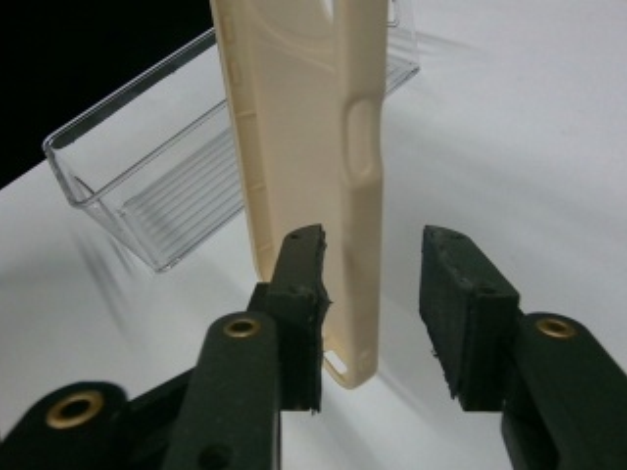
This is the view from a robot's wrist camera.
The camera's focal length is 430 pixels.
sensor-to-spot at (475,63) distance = 31.2 cm
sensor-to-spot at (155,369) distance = 24.1 cm
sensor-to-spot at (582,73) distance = 27.0 cm
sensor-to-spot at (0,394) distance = 26.7 cm
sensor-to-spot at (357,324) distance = 12.9 cm
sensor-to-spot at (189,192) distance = 32.7 cm
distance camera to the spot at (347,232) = 10.6 cm
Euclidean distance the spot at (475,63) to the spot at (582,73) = 7.4 cm
